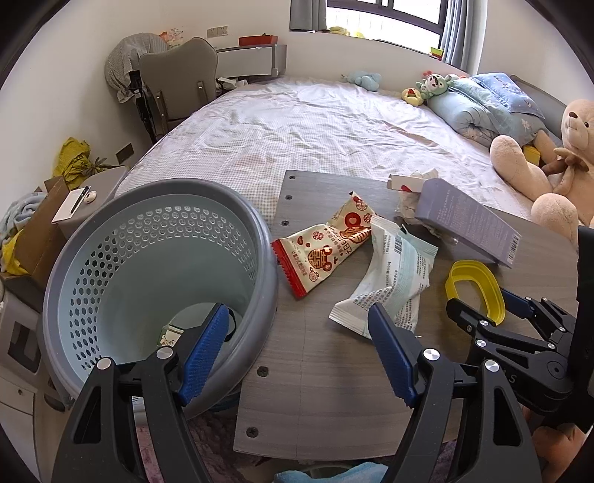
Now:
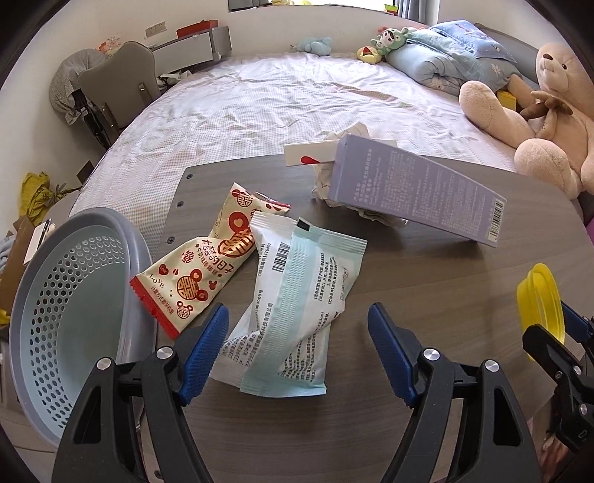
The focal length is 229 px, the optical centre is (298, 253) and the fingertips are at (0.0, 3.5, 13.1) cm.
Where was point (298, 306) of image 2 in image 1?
[410, 275]
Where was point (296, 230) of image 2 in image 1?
[399, 232]
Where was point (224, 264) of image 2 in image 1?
[347, 246]
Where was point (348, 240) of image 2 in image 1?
[427, 245]
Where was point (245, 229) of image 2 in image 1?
[357, 226]
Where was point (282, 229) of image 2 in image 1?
[391, 230]
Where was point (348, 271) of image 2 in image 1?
[429, 264]
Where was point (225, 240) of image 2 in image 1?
[342, 231]
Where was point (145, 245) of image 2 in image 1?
[263, 222]
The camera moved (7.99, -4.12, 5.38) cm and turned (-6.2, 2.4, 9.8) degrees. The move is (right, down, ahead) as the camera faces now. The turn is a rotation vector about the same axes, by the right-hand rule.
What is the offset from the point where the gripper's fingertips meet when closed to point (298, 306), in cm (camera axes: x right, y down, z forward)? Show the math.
In image 1: (410, 275)
Lens distortion: too large to triangulate
Depth: about 11.1 cm
Right of the camera = (x - centre x) * depth / focal length = (298 - 298) * 11.1 / 229 = 0.0 cm
Down from the camera = (y - centre y) * depth / focal length = (306 - 253) * 11.1 / 229 = 2.6 cm
Offset = (right, down, depth) - fingertips = (0.0, 2.6, 11.1) - (0.0, 3.5, 13.1) = (0.0, -0.9, -2.0) cm
Between the fingers? maybe
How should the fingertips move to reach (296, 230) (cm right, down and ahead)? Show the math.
In image 1: (399, 232)
Lens distortion: too large to triangulate
Depth: about 14.0 cm
Right of the camera = (x - centre x) * depth / focal length = (296 - 298) * 14.0 / 229 = -0.1 cm
Down from the camera = (y - centre y) * depth / focal length = (230 - 253) * 14.0 / 229 = -1.4 cm
Offset = (right, down, depth) - fingertips = (-0.1, -1.4, 14.0) - (0.0, 3.5, 13.1) = (-0.1, -4.9, 0.9) cm
Between the fingers? no
